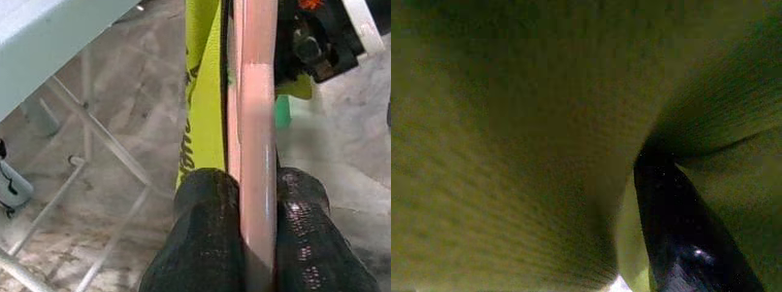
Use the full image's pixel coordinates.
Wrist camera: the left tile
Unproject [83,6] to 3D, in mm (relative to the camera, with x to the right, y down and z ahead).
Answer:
(-92, -115, 353)

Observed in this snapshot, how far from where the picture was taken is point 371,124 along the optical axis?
1240 millimetres

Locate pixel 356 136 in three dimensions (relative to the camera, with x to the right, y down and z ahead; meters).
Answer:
(0.479, -0.029, 1.220)

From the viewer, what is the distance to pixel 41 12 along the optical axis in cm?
32.5

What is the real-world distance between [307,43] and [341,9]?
25 mm

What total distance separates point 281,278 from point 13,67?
0.29 meters

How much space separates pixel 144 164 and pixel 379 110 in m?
0.75

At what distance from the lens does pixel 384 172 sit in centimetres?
110.3

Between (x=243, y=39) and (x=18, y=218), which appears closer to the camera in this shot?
(x=243, y=39)

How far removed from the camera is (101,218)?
45.93 inches

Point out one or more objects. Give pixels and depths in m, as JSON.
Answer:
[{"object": "pink bar", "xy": [252, 126], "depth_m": 0.072}]

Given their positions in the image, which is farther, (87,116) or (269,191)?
(87,116)

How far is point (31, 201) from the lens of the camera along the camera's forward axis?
50.27 inches

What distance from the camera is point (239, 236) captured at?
0.224 feet

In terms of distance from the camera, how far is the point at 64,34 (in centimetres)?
34.2

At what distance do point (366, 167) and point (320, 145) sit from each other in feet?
0.50

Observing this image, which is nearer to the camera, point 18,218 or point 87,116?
point 87,116

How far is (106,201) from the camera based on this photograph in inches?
47.48
